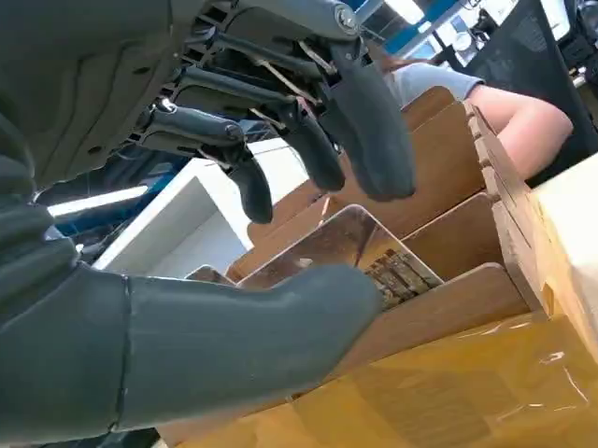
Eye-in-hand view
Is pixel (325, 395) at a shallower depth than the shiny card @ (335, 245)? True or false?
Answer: false
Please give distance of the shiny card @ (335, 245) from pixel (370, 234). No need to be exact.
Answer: 0.01 m
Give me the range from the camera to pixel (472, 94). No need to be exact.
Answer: 0.61 m
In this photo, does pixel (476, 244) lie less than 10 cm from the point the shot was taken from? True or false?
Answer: false
